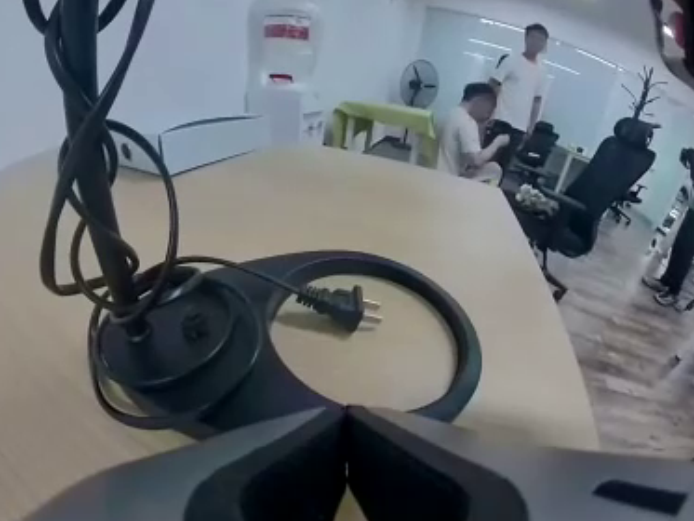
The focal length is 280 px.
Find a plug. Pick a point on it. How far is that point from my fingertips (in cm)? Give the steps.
Where the fingertips would meet: pixel (358, 393), depth ≈ 11.0 cm
Plug: pixel (347, 307), depth ≈ 16.6 cm
Forward = object depth − fingertip depth = 16.6 − 11.0 = 5.6 cm
Right of the fingertips ≈ -0.3 cm
Down from the fingertips ≈ -2.8 cm
Straight-line distance = √(forward² + right² + down²) = √(5.6² + (-0.3)² + (-2.8)²) = 6.3 cm
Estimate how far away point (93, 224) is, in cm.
8.2
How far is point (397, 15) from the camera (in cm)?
275.7
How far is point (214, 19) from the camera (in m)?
0.82
